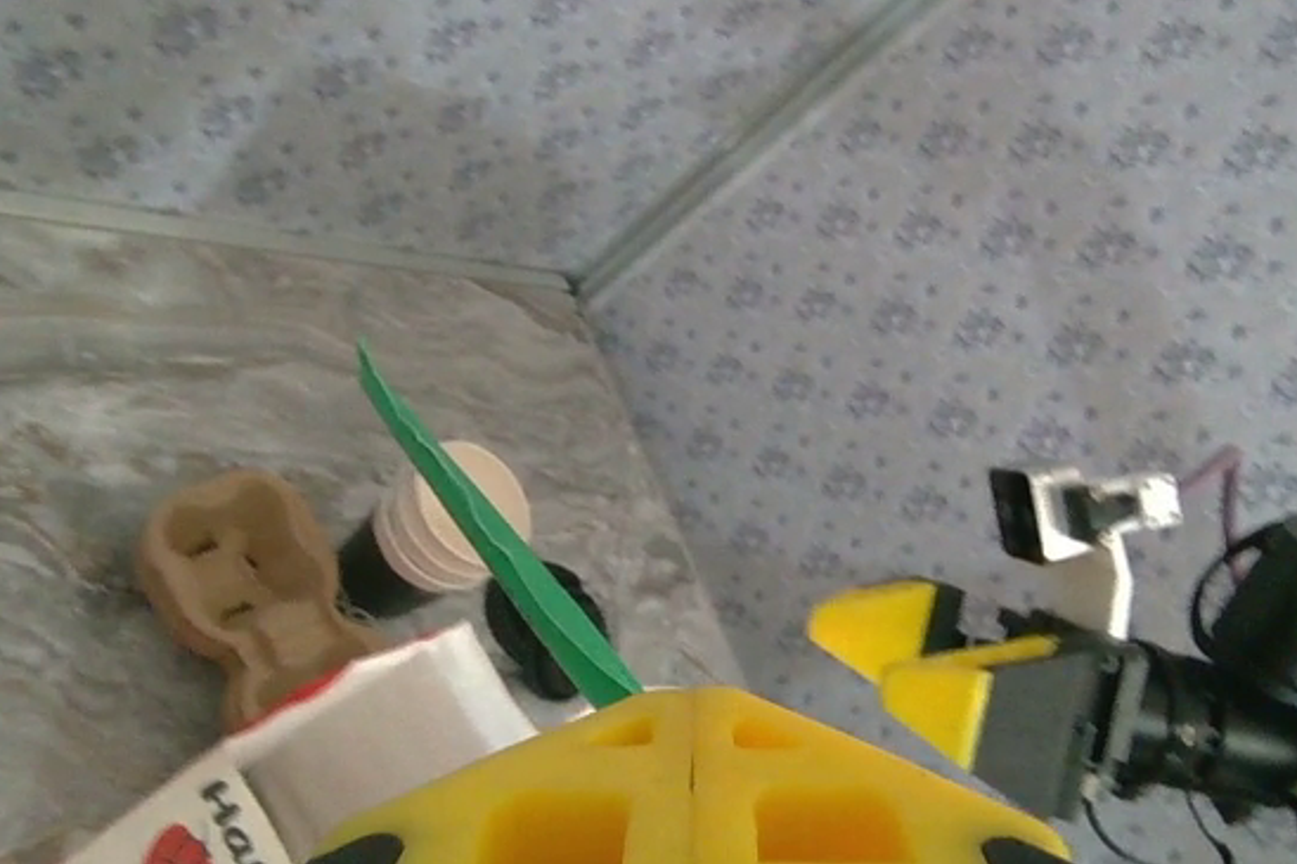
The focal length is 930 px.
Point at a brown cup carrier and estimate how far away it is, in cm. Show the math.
Position in the image: (235, 557)
Opposite edges: (170, 632), (326, 543)
Apparent size = √((326 - 170)² + (632 - 543)²) = 180 px
Physical size ≈ 10.5 cm
Depth = focal length × physical size / apparent size = 930 × 10.5 / 180 = 54.2 cm
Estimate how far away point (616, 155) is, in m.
0.943
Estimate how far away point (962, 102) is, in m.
0.869
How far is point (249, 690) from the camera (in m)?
0.515
